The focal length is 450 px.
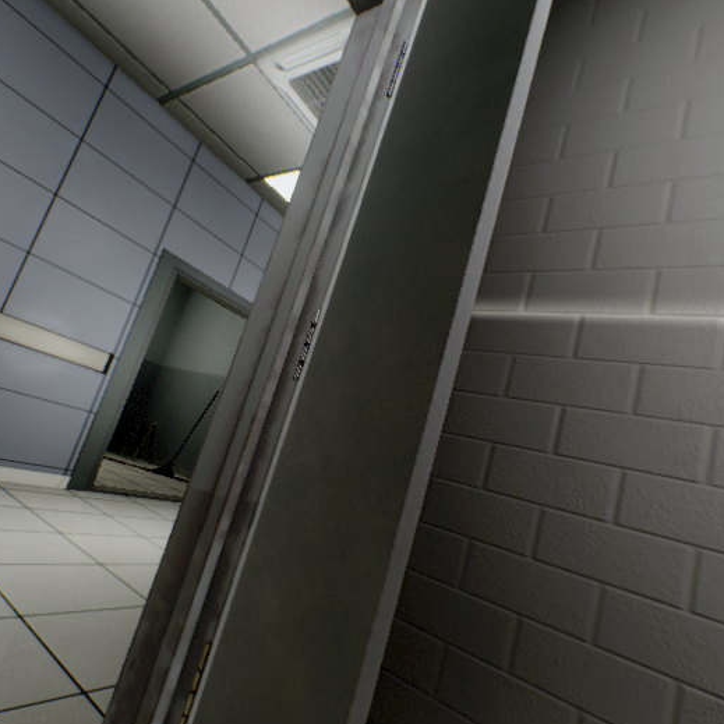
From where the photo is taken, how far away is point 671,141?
5.22 feet

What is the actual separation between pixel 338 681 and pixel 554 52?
247 centimetres

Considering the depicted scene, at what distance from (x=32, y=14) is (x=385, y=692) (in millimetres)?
4616

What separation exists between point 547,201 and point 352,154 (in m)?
0.96

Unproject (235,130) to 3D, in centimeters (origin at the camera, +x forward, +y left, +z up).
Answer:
(404, 110, 200)

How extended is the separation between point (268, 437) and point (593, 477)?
994 mm

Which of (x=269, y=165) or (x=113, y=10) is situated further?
(x=269, y=165)

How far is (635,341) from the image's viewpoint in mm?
1412

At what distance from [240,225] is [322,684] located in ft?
15.3

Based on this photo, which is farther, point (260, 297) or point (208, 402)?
point (208, 402)

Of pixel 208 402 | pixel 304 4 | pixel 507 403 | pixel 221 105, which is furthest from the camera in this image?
pixel 208 402

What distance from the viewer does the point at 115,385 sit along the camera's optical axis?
385cm

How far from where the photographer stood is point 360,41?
4.50ft

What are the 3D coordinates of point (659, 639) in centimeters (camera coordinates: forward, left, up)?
(111, -78, -73)

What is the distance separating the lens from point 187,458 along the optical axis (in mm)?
6791

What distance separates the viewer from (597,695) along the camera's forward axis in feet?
3.71

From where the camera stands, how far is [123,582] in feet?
6.64

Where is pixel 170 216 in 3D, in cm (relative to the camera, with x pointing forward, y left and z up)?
(417, 173, 130)

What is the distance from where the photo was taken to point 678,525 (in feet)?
3.86

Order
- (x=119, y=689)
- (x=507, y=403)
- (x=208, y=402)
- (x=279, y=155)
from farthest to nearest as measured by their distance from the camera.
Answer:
1. (x=208, y=402)
2. (x=279, y=155)
3. (x=507, y=403)
4. (x=119, y=689)

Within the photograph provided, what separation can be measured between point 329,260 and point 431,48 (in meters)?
0.61

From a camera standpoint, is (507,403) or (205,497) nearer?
(205,497)

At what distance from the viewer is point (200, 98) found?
149 inches
